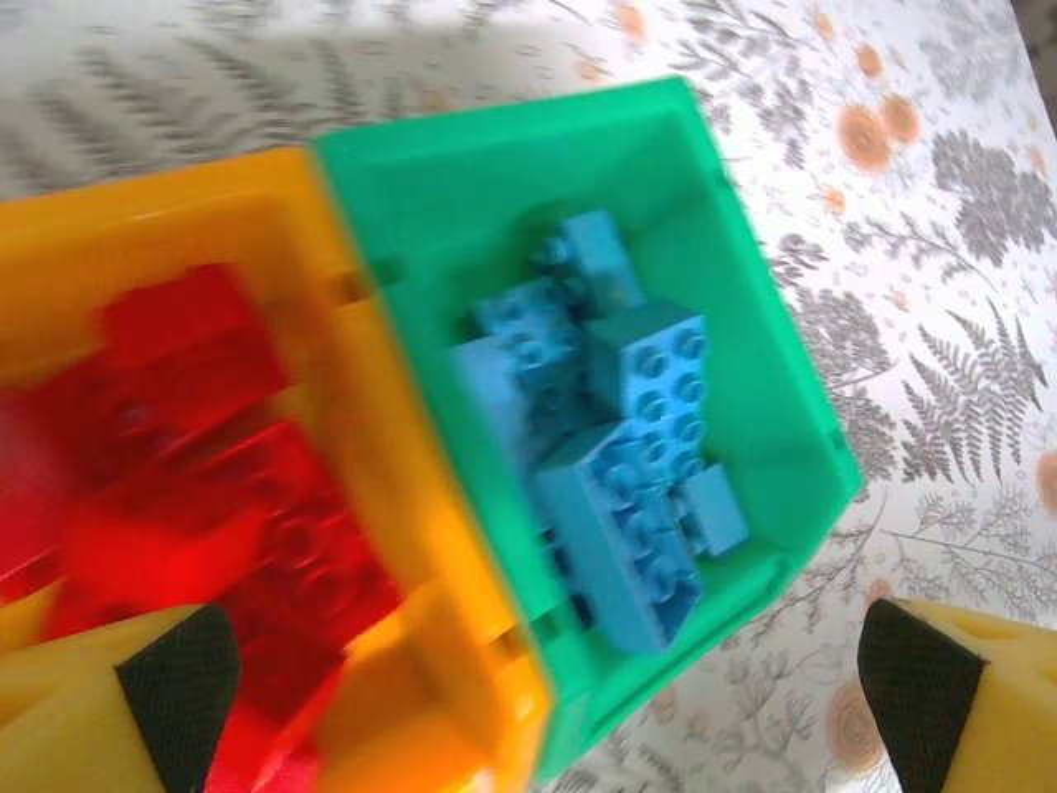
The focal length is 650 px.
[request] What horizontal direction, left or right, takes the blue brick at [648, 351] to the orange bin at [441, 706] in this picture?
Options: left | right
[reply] left
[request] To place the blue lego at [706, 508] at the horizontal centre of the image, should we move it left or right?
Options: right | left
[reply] left
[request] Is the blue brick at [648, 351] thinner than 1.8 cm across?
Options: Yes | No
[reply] No
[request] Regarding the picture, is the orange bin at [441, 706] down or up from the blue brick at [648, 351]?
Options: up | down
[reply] down
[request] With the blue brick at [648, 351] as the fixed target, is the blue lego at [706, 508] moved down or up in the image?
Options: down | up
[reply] up
